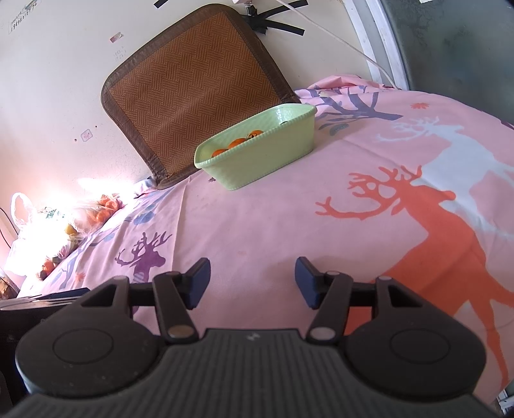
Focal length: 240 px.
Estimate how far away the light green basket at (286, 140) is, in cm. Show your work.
Physical span ≈ 14.8 cm
Edge pixels: (206, 172), (314, 118)
Span in pixels = √((314 − 206)² + (172 − 118)²) = 121 px
Depth = focal length × physical span / span in pixels = 240 × 14.8 / 121 = 29.4 cm
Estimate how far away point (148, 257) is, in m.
0.27
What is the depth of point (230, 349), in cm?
4.7
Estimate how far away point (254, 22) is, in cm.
43.5
